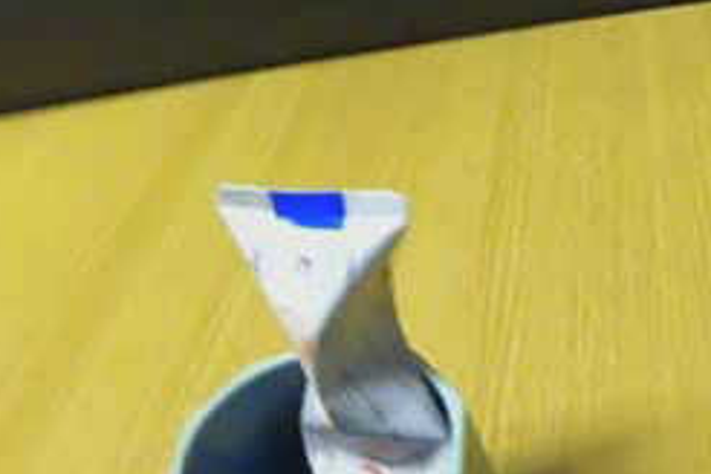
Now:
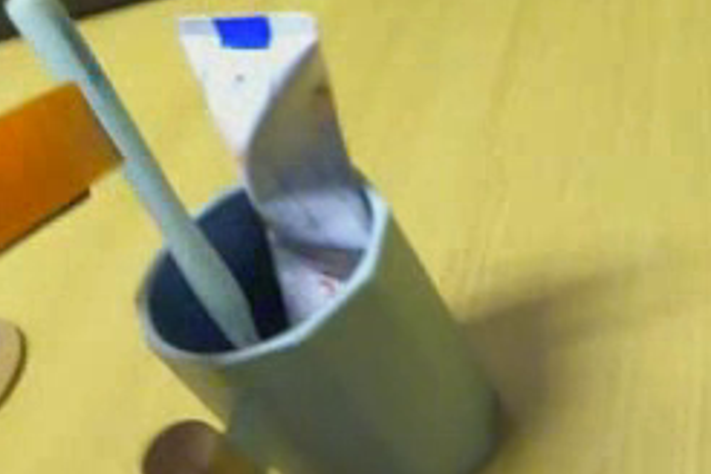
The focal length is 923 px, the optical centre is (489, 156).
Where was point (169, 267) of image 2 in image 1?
[198, 444]
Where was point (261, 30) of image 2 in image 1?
[331, 208]
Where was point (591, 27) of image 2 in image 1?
[576, 162]
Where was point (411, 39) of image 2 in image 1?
[383, 167]
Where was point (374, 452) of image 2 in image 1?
out of view
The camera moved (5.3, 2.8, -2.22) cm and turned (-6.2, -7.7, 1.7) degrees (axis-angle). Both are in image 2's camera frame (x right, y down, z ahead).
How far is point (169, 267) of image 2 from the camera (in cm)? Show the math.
Match in image 1: (198, 444)
Lens distortion: too large to triangulate
Estimated depth ≈ 27.0 cm
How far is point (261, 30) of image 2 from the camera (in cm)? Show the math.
Match in image 1: (331, 208)
Lens distortion: too large to triangulate
Estimated depth ≈ 22.7 cm
